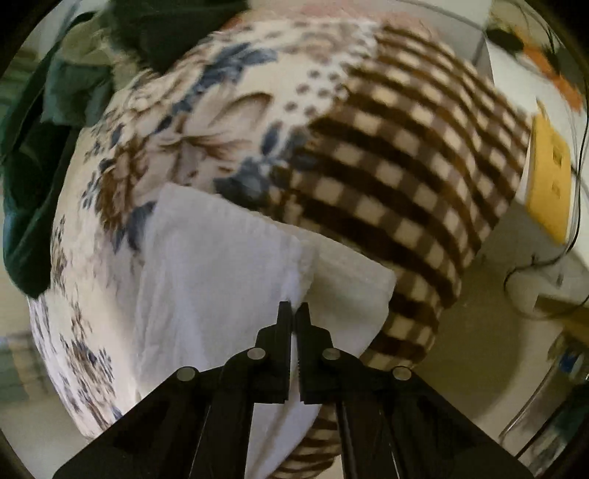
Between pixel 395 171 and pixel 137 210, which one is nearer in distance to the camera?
pixel 395 171

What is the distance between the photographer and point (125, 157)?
0.827 feet

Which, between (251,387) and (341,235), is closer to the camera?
(251,387)

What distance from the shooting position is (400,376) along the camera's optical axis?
0.198 ft

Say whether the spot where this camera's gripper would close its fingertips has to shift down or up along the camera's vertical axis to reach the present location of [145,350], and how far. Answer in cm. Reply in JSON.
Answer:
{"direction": "down", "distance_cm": 8.3}

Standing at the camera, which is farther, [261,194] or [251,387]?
[261,194]

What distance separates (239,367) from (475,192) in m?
0.215

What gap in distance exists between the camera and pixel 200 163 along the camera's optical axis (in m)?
0.203

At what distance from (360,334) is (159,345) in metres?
0.203

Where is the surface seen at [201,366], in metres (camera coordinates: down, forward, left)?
(0.103, 0.169, 0.082)

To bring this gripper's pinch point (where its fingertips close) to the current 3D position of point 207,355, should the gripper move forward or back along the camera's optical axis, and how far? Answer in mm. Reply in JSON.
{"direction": "forward", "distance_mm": 37}

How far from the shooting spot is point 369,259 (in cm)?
14.0

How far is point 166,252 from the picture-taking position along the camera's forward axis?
194 millimetres

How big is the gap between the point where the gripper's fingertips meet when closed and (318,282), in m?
0.026

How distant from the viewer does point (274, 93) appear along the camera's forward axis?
0.179 m

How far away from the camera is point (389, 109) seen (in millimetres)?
145

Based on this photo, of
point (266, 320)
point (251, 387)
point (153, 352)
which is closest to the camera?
point (251, 387)

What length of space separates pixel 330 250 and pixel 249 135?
13.2 centimetres

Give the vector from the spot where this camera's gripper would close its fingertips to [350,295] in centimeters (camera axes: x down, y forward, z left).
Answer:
(-0.7, 1.1, -3.5)

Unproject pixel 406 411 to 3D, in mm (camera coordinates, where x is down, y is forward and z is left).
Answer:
(47, 47, -33)

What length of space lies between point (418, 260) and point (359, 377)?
0.112 metres

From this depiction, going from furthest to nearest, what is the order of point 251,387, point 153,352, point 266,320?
point 153,352, point 266,320, point 251,387

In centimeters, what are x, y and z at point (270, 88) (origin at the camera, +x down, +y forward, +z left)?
(-16.0, 18.1, 2.4)

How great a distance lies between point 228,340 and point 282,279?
2.74 inches

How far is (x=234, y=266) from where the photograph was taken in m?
0.158

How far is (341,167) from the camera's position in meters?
0.159

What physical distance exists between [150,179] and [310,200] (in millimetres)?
205
